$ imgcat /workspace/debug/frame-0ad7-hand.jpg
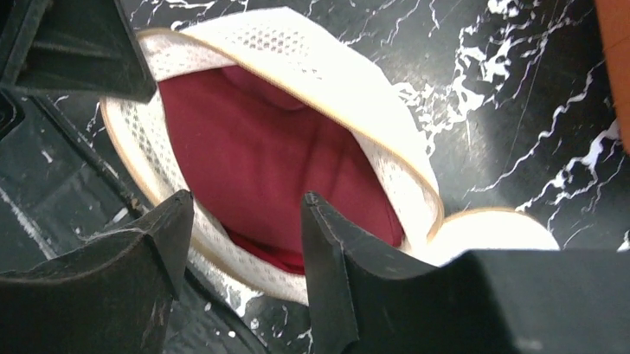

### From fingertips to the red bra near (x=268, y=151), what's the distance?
Around 8.6 cm

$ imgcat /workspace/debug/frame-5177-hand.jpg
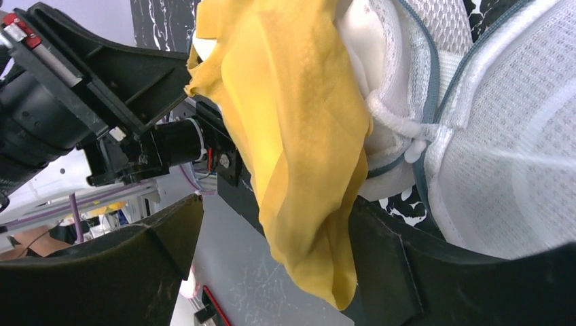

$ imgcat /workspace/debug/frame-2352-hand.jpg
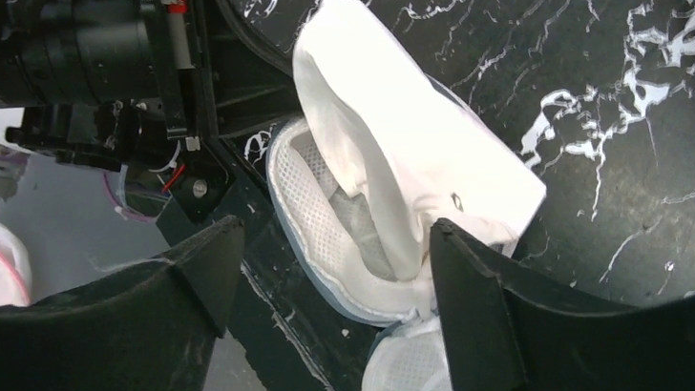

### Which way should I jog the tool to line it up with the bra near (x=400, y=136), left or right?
Right

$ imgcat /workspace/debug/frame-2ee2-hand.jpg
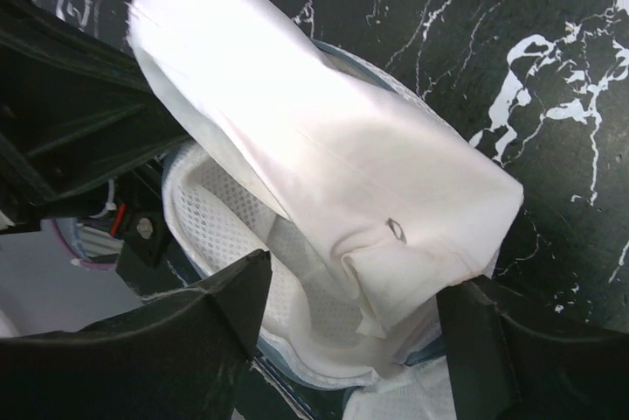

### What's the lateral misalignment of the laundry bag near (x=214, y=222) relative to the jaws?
7.4 cm to the left

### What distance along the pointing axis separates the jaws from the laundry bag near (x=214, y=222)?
Around 4.3 cm

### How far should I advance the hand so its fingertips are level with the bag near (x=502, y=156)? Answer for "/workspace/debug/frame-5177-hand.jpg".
Around 2.0 cm

